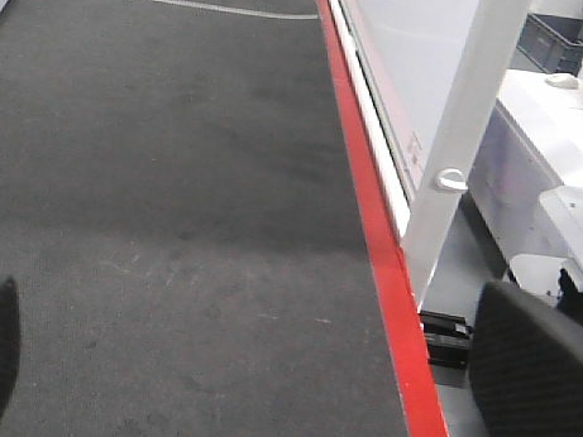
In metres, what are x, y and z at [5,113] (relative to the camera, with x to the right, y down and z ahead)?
(-0.338, -0.125, 0.718)

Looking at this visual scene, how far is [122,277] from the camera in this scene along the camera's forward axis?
20.70 inches

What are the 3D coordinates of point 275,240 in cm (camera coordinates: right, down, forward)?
(-1.6, 2.1, 60.6)

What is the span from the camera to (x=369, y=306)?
1.807 feet

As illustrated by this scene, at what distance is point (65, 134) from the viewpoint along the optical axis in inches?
27.61

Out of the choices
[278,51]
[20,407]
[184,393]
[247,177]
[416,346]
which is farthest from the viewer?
[278,51]

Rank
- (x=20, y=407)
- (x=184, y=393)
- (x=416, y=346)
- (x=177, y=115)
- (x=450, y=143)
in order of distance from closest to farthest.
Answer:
(x=20, y=407) → (x=184, y=393) → (x=416, y=346) → (x=450, y=143) → (x=177, y=115)

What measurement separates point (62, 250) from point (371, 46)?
597 millimetres

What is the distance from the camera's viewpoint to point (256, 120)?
31.86 inches

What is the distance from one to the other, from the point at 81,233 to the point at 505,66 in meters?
0.392

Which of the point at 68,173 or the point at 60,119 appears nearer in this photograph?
the point at 68,173

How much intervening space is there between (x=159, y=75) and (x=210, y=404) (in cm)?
56.4

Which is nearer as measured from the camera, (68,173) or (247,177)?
(68,173)

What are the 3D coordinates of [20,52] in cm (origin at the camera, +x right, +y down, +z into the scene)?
(-38.5, -23.7, 86.1)

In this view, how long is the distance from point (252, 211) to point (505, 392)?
0.530 meters

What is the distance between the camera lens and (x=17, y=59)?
33.07 inches

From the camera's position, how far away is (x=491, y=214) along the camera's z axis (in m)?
2.002

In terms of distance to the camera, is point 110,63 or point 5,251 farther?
point 110,63

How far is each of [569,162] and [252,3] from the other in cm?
93.9

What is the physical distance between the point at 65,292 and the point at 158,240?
0.338ft

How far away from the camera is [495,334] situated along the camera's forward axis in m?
0.119

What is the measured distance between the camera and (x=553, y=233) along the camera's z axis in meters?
1.262

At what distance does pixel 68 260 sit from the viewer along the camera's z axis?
1.745 feet
